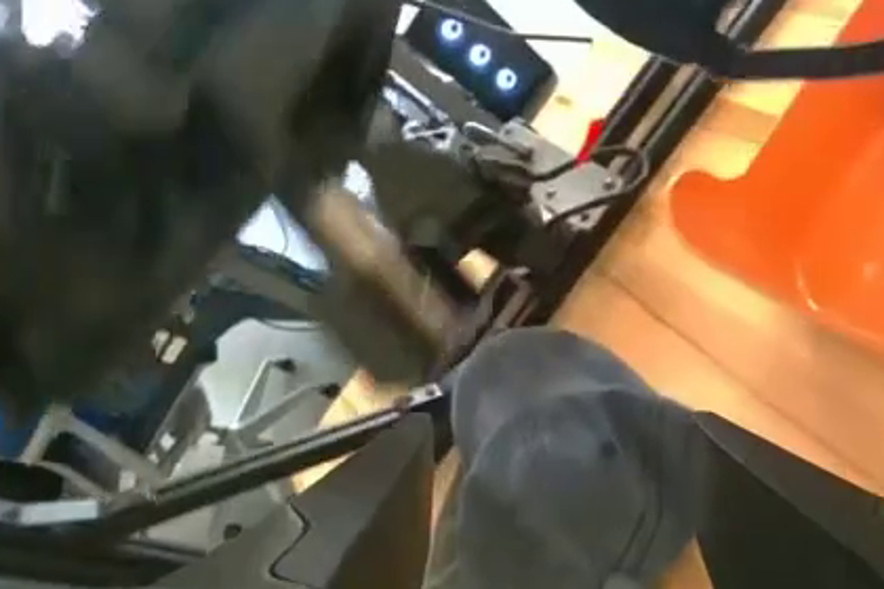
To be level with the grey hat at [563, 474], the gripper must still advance 9 in.
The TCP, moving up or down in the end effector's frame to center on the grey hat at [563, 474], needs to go 6 in down.
